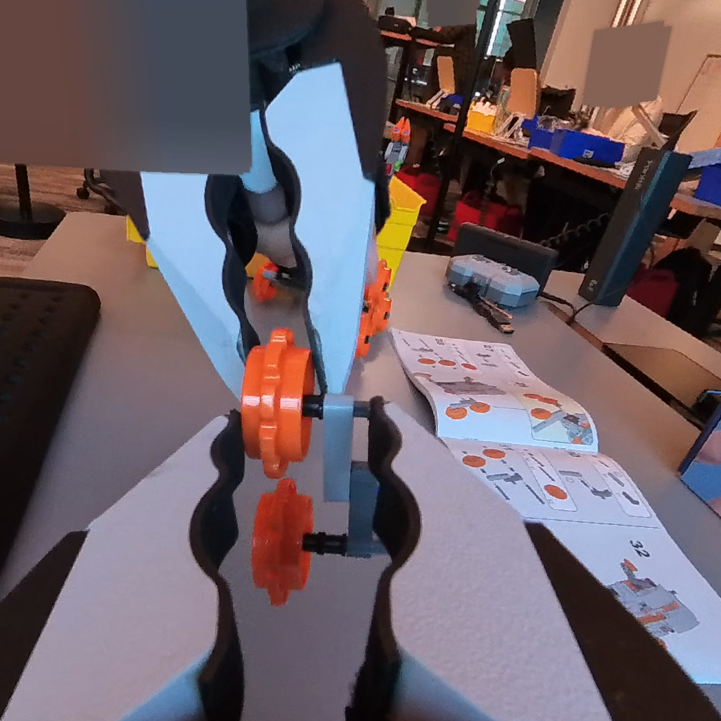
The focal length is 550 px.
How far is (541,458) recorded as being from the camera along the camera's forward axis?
0.382 meters

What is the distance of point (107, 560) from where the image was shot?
0.259 feet

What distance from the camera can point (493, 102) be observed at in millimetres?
4438

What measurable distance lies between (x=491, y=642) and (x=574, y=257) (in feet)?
10.573

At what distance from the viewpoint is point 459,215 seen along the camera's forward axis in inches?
159.97

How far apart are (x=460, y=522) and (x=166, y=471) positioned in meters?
0.056

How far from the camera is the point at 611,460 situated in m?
0.400

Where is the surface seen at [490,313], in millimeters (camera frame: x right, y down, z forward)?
(139, -44, 638)

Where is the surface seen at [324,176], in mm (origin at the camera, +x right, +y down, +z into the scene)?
(-11, -50, 170)

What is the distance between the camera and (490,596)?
0.254 ft

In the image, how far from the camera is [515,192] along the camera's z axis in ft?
13.562

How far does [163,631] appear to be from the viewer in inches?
2.65

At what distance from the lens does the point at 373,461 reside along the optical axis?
12.4 cm

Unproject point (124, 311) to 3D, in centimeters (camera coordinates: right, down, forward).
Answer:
(-20.3, -3.9, 47.2)

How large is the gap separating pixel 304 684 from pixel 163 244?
169mm

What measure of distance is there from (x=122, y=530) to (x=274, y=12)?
16.4 centimetres
